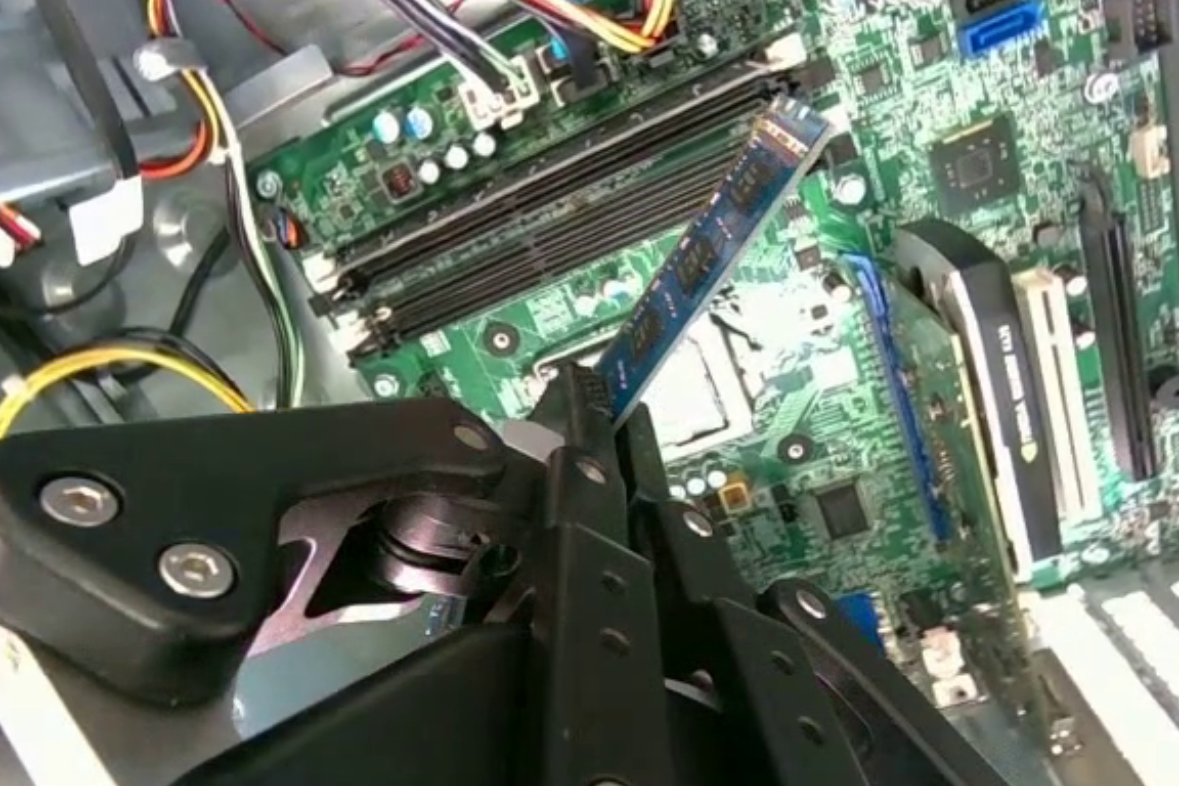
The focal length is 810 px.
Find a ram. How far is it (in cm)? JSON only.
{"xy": [711, 244], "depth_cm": 15.0}
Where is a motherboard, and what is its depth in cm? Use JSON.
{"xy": [842, 500], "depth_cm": 28.1}
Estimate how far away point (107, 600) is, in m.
0.068
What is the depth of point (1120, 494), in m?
0.273
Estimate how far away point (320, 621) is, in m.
0.104
